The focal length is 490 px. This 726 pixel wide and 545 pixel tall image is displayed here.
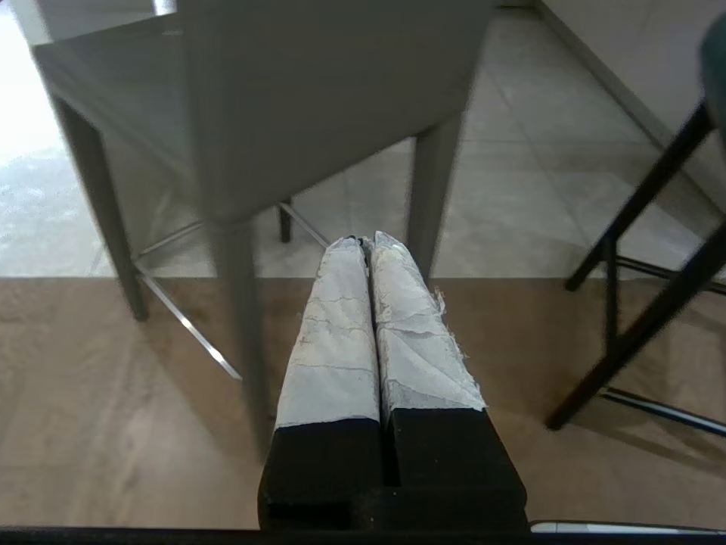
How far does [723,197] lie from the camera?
1.349 m

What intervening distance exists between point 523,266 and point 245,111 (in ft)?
3.116

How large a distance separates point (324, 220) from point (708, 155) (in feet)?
3.422

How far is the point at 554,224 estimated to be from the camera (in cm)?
132.0

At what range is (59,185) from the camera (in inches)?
50.06

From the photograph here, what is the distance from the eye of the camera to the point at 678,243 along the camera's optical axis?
1.297 metres

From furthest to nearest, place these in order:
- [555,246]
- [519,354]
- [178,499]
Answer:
1. [555,246]
2. [519,354]
3. [178,499]

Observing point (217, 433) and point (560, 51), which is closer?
point (217, 433)

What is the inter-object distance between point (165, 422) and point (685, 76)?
1616 millimetres

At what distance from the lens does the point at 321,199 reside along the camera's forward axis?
1.320 meters

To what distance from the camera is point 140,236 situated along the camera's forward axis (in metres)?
1.103

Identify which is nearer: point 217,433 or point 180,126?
point 180,126

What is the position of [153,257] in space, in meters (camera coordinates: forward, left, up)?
(1.114, 0.493, 0.035)

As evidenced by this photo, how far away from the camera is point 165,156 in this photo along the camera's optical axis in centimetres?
45.5

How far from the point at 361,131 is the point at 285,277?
64.9 centimetres

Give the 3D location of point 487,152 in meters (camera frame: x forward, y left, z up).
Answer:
(1.536, -0.374, 0.365)

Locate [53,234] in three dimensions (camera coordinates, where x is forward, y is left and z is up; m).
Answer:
(1.138, 0.761, 0.095)

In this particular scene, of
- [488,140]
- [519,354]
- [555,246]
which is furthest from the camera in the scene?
[488,140]

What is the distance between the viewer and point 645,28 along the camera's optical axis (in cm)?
162.5

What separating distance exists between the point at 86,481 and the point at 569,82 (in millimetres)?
1985

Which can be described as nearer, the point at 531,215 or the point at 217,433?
the point at 217,433

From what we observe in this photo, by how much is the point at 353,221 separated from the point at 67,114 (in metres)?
0.741

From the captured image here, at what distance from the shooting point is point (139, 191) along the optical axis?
43.76 inches
